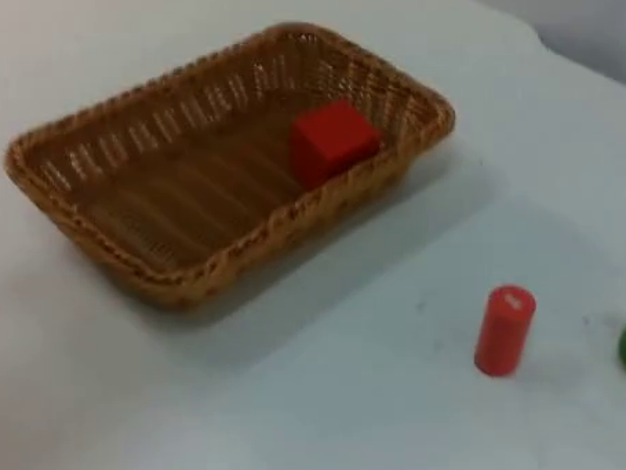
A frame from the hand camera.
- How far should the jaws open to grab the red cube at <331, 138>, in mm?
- 65 mm
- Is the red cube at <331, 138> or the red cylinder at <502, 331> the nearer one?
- the red cylinder
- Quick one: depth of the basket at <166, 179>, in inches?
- 25.3 in
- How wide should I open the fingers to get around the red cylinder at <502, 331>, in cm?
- 2.6 cm
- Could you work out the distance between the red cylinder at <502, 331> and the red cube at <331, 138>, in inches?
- 7.7 in
